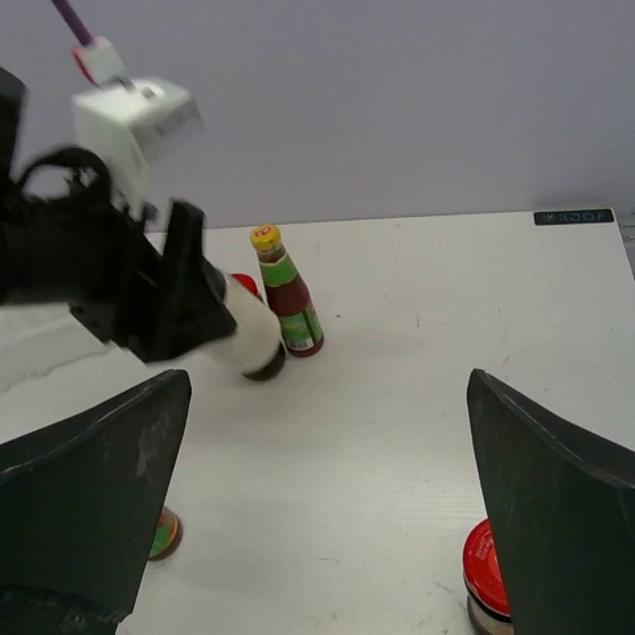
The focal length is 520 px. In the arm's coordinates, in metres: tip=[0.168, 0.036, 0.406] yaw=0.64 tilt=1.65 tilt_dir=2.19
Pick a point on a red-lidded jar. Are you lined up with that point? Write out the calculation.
Red-lidded jar: at (484, 585)
Going straight down, the gripper lands: below the picture
Gap right in the picture ≈ 0.044 m
Gap up in the picture ≈ 0.021 m
Picture right, in the arm's axes = (cos(yaw), sin(yaw)) = (cos(0.64), sin(0.64)) = (0.802, 0.597)
Picture up, in the arm's axes = (-sin(yaw), cos(yaw)) = (-0.597, 0.802)
Move = gap right × picture right + gap up × picture up = 0.044 × (0.802, 0.597) + 0.021 × (-0.597, 0.802) = (0.023, 0.043) m
Goal = tip + move = (0.168, 0.036) + (0.023, 0.043) = (0.191, 0.079) m
Distance to move = √(0.023² + 0.043²) = 0.049 m
Lined up (within 0.02 m)? 0.049 ≥ 0.02, so no
